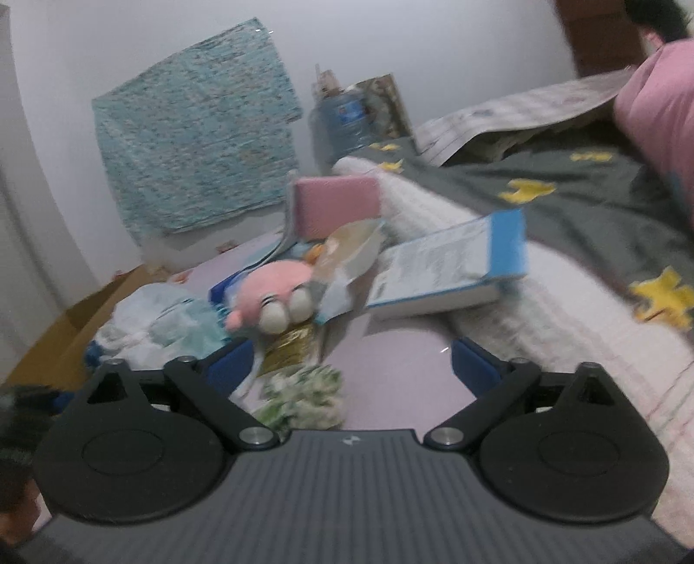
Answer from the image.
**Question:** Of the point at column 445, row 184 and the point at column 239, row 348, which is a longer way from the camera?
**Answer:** point at column 445, row 184

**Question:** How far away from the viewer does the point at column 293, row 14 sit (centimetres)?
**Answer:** 141

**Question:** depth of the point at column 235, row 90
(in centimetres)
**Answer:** 158

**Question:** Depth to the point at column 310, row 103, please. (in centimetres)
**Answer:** 168

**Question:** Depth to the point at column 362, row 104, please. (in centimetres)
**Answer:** 158

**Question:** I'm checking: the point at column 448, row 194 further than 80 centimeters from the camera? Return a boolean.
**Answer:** false

